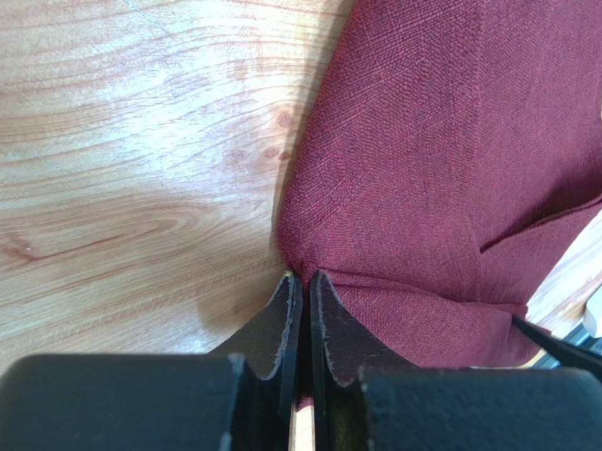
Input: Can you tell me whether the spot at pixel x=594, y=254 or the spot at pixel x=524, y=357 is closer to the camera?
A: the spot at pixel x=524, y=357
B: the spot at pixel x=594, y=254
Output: A: the spot at pixel x=524, y=357
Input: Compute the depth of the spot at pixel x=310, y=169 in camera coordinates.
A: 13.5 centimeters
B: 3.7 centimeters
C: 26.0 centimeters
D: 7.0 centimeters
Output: A: 13.5 centimeters
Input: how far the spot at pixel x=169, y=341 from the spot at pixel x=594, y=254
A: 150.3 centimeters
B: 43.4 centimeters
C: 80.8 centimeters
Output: B: 43.4 centimeters
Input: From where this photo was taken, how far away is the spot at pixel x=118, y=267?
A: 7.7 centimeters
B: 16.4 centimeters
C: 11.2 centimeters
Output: C: 11.2 centimeters
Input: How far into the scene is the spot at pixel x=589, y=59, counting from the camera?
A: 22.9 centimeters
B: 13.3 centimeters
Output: A: 22.9 centimeters
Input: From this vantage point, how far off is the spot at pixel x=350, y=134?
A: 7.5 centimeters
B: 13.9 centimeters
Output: B: 13.9 centimeters
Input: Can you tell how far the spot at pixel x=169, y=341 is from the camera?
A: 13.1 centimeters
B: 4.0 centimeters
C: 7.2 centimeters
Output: A: 13.1 centimeters
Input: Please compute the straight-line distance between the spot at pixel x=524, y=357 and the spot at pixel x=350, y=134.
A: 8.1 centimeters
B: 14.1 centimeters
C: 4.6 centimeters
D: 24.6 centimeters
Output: D: 24.6 centimeters
